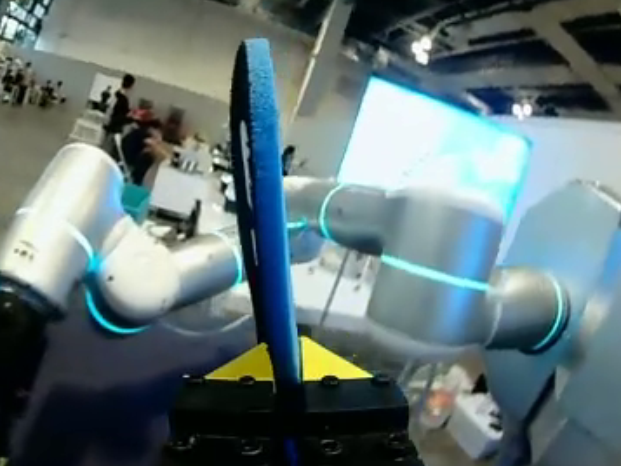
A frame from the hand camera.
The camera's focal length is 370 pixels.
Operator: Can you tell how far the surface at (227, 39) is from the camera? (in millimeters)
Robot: 7270 mm.
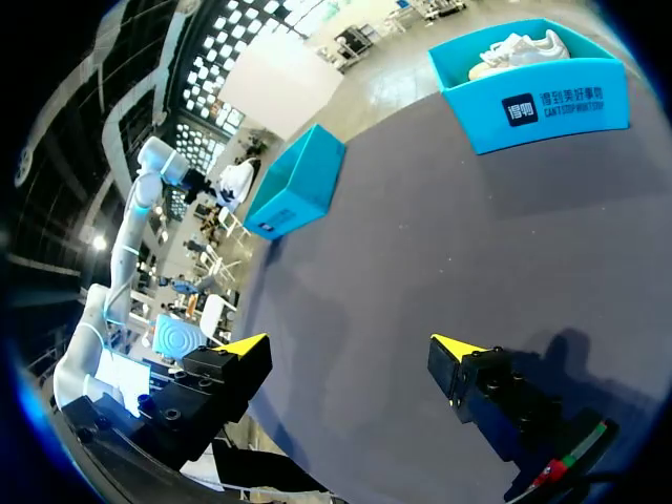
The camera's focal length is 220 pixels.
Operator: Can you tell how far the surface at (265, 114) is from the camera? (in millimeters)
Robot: 4903 mm.
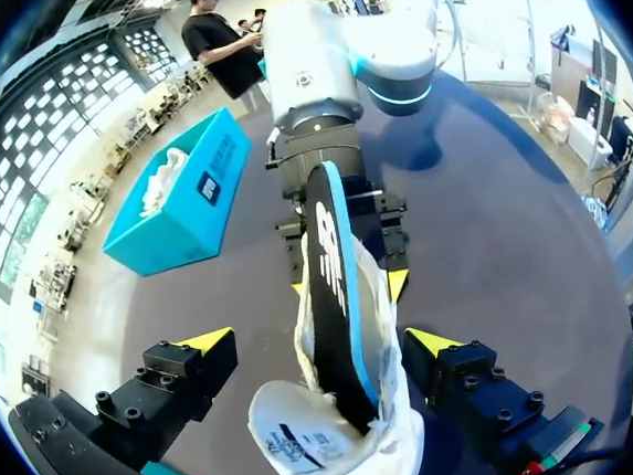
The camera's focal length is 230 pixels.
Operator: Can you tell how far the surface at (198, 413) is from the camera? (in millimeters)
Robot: 60 mm.
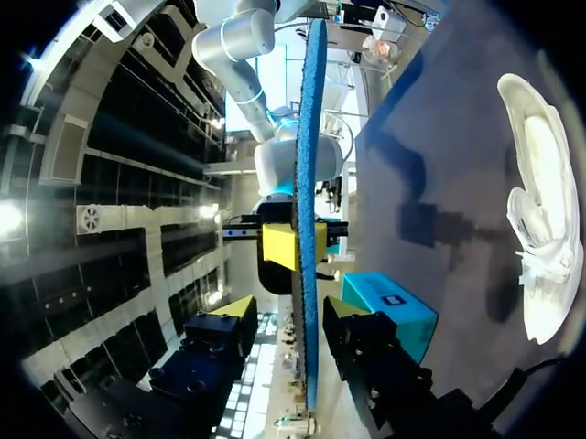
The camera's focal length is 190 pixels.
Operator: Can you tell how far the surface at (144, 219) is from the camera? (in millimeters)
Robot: 3864 mm.
